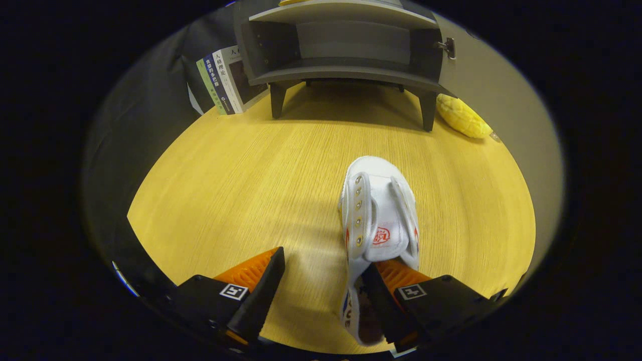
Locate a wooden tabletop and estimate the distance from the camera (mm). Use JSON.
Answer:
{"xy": [241, 180], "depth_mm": 237}

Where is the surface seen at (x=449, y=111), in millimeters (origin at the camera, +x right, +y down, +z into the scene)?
(272, -190, 243)

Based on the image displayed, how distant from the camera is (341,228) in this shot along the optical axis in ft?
0.60

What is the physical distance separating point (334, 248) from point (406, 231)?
90 mm

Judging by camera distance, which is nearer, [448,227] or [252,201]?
[448,227]

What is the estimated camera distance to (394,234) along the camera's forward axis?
10.7cm

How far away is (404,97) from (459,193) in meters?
0.34

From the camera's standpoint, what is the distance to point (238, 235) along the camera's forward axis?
188 mm

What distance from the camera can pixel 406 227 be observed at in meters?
0.11

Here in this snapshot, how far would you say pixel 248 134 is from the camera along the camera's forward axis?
1.008 feet

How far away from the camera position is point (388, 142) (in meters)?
0.25

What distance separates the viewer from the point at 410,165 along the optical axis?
0.22 m

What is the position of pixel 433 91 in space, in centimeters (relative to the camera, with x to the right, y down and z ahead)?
(19.0, -19.4, 19.3)

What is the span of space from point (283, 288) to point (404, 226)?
0.15 m

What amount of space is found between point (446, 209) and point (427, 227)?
4.7 cm

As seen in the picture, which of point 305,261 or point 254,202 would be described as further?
point 254,202

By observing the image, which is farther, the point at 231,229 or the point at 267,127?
the point at 267,127

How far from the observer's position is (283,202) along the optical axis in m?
0.21

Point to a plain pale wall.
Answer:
[501, 100]
